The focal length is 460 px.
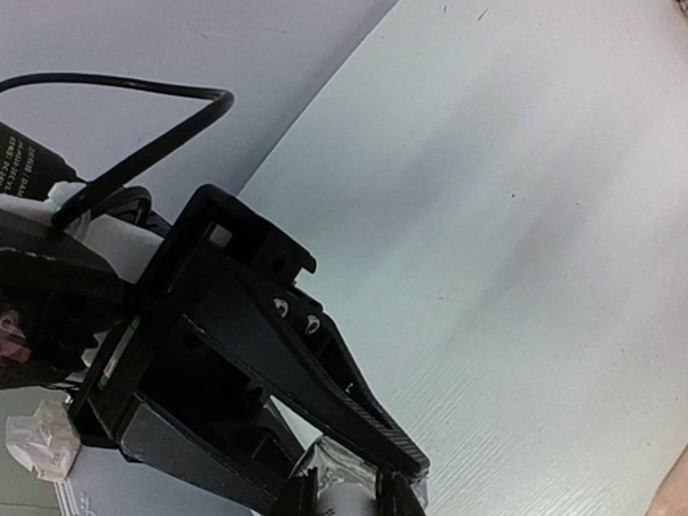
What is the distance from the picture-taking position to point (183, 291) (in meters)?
0.131

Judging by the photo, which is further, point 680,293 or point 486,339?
point 486,339

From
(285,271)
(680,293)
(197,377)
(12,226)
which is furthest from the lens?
(680,293)

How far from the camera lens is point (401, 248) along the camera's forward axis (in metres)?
0.458

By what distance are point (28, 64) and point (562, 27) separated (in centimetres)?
60.3

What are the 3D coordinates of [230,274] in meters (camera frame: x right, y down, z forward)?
(-0.032, 0.005, 0.128)

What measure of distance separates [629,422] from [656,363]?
0.051m

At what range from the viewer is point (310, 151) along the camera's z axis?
58.6 centimetres

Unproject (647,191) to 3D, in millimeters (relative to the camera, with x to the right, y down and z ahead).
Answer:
(262, -58, 331)

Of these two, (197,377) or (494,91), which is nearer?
(197,377)

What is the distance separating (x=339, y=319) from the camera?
47.3cm

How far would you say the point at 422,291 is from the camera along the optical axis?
42.9 cm

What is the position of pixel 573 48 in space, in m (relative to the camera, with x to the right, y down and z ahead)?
(0.245, -0.225, 0.411)

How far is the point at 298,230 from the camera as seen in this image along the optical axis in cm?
55.0

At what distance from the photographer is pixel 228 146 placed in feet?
2.012

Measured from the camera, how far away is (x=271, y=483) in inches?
4.51

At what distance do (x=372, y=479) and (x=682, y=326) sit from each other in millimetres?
311

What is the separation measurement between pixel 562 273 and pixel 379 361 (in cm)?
19.1

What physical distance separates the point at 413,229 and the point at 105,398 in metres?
0.369

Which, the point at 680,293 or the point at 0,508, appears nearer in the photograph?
the point at 680,293

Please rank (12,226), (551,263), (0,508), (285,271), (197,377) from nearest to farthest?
(12,226)
(197,377)
(285,271)
(551,263)
(0,508)

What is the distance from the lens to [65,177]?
0.161 meters

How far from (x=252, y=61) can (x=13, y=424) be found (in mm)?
732
